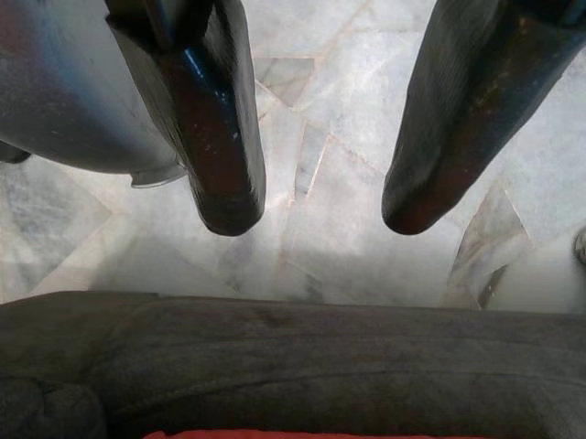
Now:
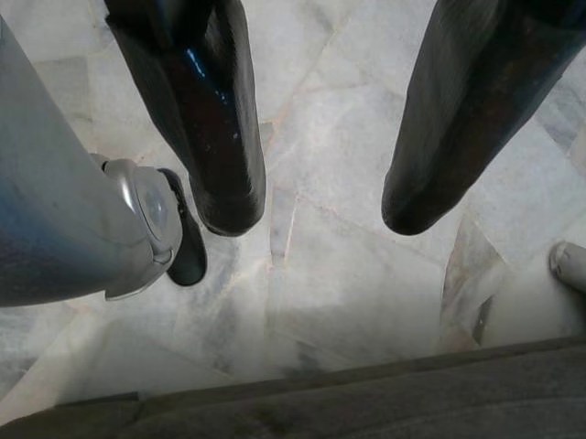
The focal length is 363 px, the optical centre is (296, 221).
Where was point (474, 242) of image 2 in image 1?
[500, 210]
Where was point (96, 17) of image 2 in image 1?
out of view
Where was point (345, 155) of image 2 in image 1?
[383, 103]
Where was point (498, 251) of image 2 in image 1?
[523, 222]
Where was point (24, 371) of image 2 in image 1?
[63, 257]
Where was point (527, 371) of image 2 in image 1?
[517, 323]
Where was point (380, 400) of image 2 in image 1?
[369, 319]
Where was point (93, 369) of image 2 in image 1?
[121, 266]
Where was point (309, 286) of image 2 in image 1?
[326, 225]
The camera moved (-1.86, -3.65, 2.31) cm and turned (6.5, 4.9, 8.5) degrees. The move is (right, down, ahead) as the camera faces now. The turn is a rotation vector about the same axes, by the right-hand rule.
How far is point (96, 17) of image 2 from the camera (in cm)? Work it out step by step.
Same point in image 1: out of view, so can't triangulate
Depth ≈ 59.7 cm
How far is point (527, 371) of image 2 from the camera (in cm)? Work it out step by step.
Same point in image 1: (517, 323)
Lens distortion: small
With the camera's turn undone = (517, 323) rotated by (-6.5, -4.9, -8.5) degrees = (498, 331)
Shift in y = 331 - 371 = -40 px
Pixels from centre = 331 - 221 = 110 px
Depth = (focal length · move down - pixels from centre · move ahead) / shift = (363 · (-3.65) - 110 · 2.31) / (-40) = (-1324.95 - 254.1) / (-40) = -1579.05 / (-40) = 39.5 cm
